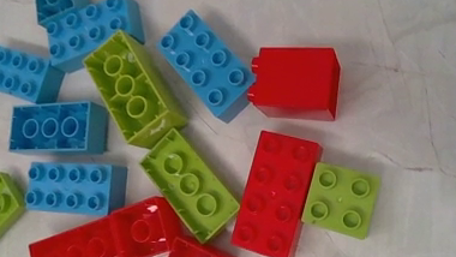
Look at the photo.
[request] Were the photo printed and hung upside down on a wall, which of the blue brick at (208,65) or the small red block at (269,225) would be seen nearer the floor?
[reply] the blue brick
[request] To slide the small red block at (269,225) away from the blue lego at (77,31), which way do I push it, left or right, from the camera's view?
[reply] right
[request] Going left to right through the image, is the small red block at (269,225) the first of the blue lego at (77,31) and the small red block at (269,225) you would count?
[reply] no
